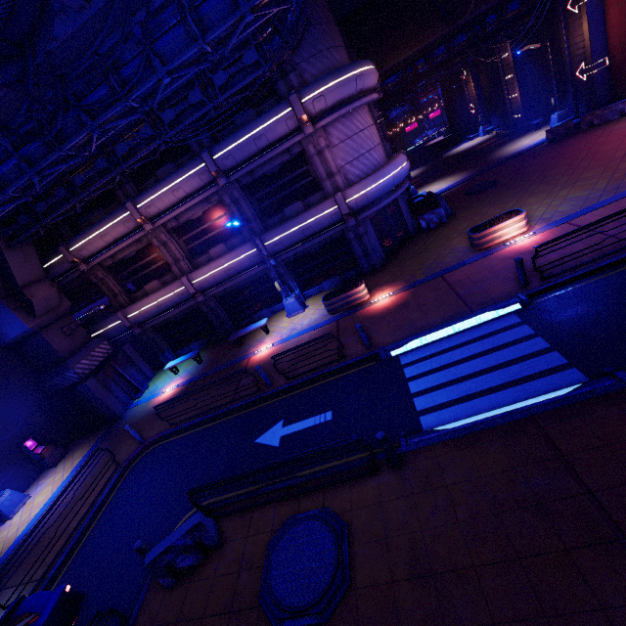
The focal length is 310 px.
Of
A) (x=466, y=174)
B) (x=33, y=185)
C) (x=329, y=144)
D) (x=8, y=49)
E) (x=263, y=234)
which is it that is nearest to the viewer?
(x=8, y=49)

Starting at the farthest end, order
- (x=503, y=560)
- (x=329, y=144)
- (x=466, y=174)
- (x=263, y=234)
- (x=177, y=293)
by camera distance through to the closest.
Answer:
(x=466, y=174), (x=177, y=293), (x=263, y=234), (x=329, y=144), (x=503, y=560)

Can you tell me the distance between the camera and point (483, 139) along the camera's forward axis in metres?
34.1

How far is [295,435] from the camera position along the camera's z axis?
10.0m

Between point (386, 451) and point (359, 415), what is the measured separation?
2.50 metres

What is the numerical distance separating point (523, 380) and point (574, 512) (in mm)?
3207

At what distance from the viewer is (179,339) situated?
2142cm

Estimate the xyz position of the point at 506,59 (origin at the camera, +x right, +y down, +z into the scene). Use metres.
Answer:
(17.11, -22.48, 27.72)

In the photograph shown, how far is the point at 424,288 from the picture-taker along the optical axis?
44.3 feet

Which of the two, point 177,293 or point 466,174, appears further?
point 466,174

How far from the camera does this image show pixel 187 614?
22.1 ft

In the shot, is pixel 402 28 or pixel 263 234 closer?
pixel 263 234

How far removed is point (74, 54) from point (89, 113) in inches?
133

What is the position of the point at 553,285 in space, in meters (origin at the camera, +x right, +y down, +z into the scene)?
(7.53, -0.87, 9.81)

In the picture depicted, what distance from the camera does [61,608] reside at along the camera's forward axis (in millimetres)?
7309

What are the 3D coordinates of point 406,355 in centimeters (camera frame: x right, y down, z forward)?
(318, 145, 1066)

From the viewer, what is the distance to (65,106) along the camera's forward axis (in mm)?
7641

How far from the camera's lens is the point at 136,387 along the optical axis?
63.1ft

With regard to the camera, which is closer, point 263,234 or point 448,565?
point 448,565

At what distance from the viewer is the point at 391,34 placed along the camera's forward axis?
19.4 meters

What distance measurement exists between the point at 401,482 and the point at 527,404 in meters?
3.32

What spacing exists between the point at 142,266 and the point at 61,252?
408 cm

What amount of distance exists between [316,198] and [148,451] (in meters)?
14.5
